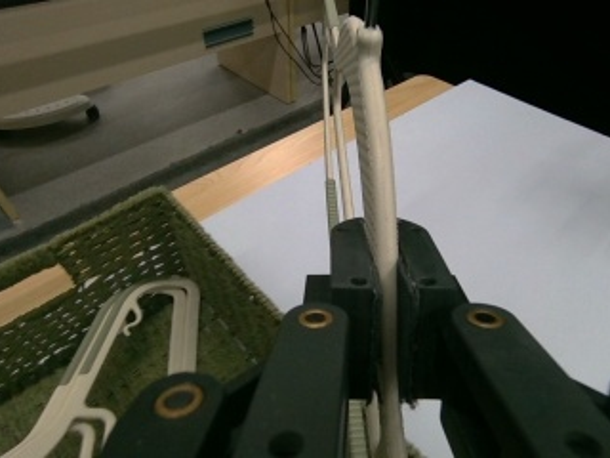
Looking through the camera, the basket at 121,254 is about 35.1cm away.
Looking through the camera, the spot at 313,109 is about 185.8cm away.
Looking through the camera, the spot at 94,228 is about 32.1cm away.
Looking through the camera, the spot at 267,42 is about 180.8cm away.
